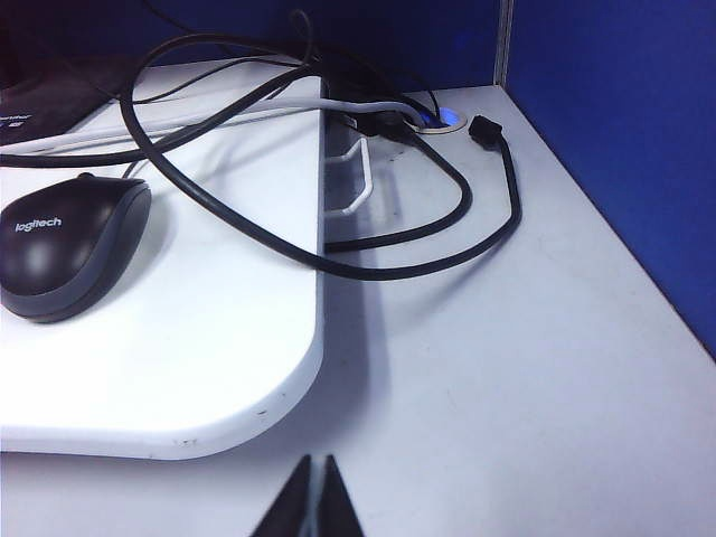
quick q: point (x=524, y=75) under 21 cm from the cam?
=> Nope.
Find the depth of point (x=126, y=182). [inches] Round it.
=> Approximately 11 in.
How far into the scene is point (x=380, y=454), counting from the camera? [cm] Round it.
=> The camera is 23 cm from point (x=380, y=454).
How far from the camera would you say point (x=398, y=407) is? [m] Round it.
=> Approximately 0.25 m.
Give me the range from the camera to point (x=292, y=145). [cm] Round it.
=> 36 cm.
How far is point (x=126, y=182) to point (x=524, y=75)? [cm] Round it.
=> Straight line: 40 cm.
